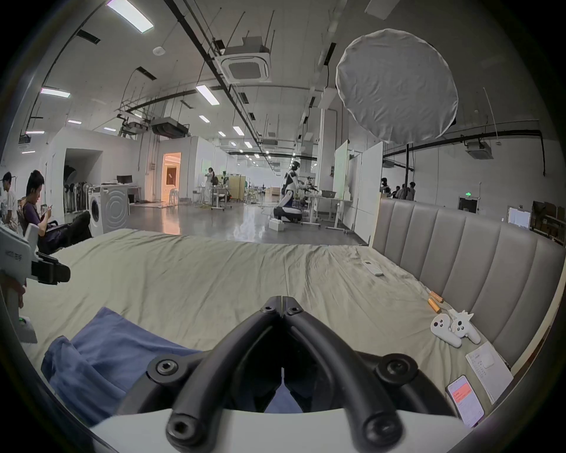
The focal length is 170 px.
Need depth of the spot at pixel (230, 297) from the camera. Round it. 46 centimeters
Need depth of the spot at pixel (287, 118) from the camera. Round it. 655 centimeters
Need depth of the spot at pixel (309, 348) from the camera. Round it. 6 centimeters
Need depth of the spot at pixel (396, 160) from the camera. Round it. 738 centimeters
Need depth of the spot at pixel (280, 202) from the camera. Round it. 412 centimeters
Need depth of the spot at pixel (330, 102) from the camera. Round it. 367 centimeters
